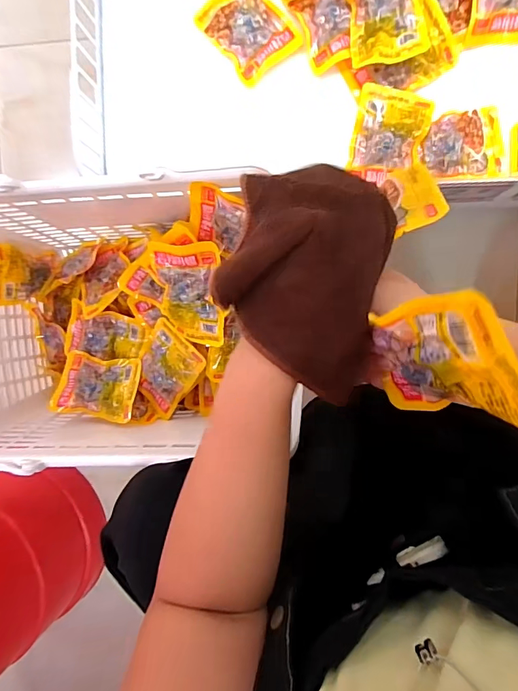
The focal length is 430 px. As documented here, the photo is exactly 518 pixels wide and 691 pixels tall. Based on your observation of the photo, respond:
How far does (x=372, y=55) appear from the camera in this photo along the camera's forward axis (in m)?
0.47

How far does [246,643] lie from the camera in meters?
0.27

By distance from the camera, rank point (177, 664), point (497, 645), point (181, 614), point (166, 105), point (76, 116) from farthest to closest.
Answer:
1. point (166, 105)
2. point (76, 116)
3. point (181, 614)
4. point (177, 664)
5. point (497, 645)

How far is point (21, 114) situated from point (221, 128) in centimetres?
34.4

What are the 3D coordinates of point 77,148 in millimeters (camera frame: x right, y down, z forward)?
(-205, -222, 480)

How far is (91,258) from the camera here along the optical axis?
57.9 centimetres

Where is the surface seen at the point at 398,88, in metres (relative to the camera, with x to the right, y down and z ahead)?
(0.159, -0.294, 0.487)

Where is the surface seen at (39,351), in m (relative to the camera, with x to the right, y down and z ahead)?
(-0.332, 0.009, 0.645)

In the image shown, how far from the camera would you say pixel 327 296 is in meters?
0.22

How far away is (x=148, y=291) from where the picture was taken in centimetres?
52.7

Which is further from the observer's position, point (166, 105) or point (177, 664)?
point (166, 105)

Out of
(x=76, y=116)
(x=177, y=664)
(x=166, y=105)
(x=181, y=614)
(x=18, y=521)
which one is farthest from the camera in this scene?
(x=18, y=521)

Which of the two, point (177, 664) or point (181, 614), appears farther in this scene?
point (181, 614)

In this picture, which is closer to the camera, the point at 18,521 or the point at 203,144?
the point at 203,144

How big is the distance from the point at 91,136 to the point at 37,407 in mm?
362

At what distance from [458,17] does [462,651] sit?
595 mm

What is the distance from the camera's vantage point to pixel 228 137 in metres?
0.53

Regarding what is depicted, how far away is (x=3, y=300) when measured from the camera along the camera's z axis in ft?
1.87

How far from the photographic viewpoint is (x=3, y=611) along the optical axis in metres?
0.52

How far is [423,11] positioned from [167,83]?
0.989 feet

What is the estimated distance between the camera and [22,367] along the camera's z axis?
0.61 m

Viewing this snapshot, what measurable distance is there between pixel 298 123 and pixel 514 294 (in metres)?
0.38

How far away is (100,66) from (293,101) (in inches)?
9.42
